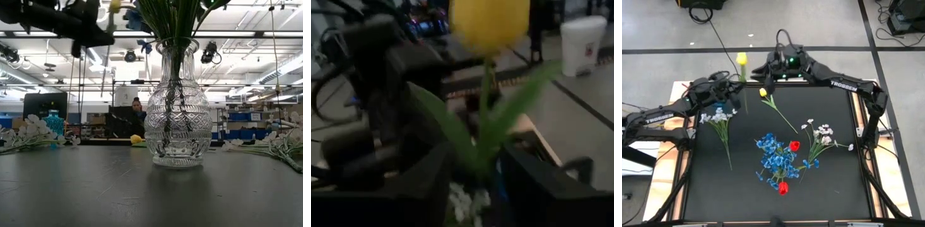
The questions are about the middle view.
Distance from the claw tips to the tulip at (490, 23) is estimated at 2.5 in.
